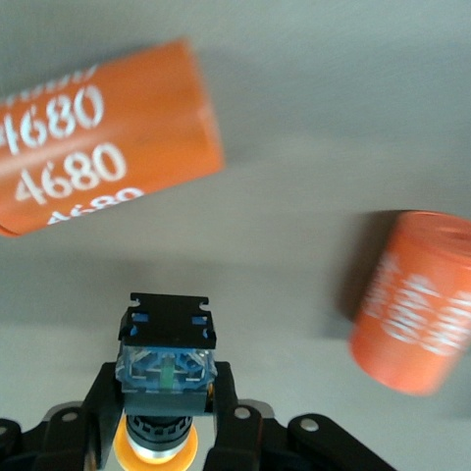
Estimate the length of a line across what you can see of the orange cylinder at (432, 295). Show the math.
Actual span ≈ 8.8 cm
Edges: (392, 388), (465, 221)
Span in the image = √((465 - 392)² + (388 - 221)²) = 182 px
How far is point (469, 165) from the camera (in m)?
0.173
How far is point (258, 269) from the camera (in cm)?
19.3
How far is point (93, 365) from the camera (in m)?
0.219
